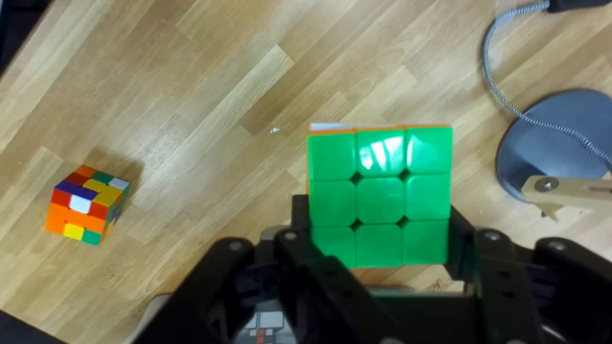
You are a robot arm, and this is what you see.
### Give the 3D distance separating pixel (553, 65) and pixel (143, 170).
a: 27.4 cm
b: 46.1 cm
b

### From this vantage point, how far off is pixel (69, 275)?
a: 45.6 cm
b: 74.3 cm
a

### How far does pixel (583, 265) lie from the point of view of this shot?
a: 48.6 cm
b: 10.7 cm
c: 22.7 cm
d: 5.0 cm
b

### Determine the distance from pixel (69, 275) to pixel (15, 164).
a: 16.0 cm
b: 23.1 cm
a

### What distance is pixel (597, 116) from the camera at?
a: 119.2 cm
b: 67.7 cm
c: 38.5 cm
c

### How far does the camera sit from pixel (15, 164)?
a: 23.0 cm
b: 38.6 cm
b

### If you stretched a string from pixel (292, 184) straight to pixel (597, 116), how long would it be?
a: 62.7 cm
b: 34.5 cm
c: 19.0 cm
b

